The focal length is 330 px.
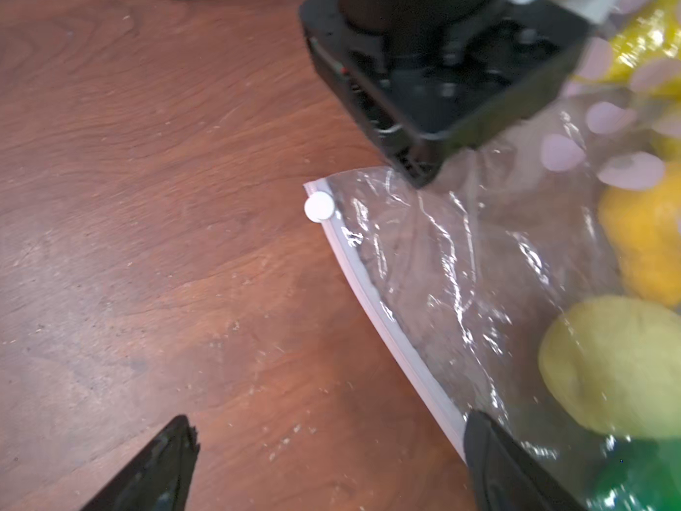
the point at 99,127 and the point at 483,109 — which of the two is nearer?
the point at 483,109

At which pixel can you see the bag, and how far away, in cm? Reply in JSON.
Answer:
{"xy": [465, 273], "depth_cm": 21.1}

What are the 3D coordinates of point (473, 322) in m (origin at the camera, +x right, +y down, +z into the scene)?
(0.083, 0.039, 0.209)

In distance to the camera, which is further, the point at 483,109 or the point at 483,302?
the point at 483,302

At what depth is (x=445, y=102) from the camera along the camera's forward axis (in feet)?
0.345

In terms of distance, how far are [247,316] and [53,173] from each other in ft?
0.417

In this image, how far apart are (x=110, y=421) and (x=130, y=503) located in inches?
5.20

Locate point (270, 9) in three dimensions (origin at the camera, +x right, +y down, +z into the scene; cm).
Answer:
(-4.5, -14.7, 20.6)

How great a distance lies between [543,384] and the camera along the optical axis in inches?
8.37

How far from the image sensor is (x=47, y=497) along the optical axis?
16.0cm

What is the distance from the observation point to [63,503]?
0.161m

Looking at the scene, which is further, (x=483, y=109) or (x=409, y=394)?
(x=409, y=394)

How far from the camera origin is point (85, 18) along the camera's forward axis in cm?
18.5

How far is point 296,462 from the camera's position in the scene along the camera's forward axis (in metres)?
0.183

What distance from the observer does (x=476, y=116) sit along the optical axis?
10.3 cm

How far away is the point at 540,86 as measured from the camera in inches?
4.31

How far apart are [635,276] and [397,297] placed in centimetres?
14.9

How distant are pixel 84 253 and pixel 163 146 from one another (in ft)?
0.224

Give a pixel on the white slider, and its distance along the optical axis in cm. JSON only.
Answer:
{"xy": [318, 208], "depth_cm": 19.6}
